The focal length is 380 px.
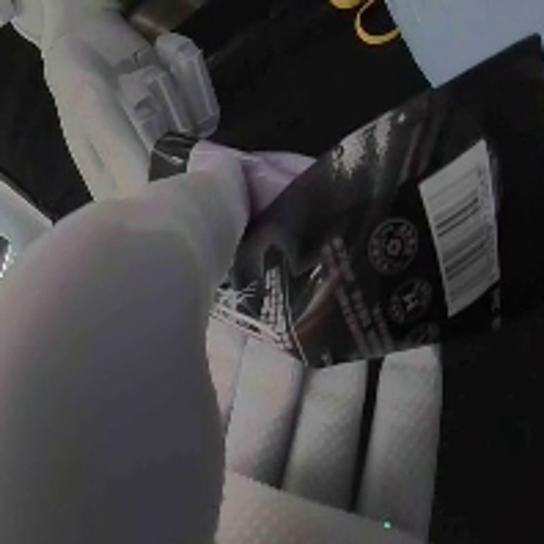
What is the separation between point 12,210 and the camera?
139.4 cm

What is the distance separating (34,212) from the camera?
1.505 m

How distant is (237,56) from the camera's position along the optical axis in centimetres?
117.1

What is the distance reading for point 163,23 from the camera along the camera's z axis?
115.3 centimetres
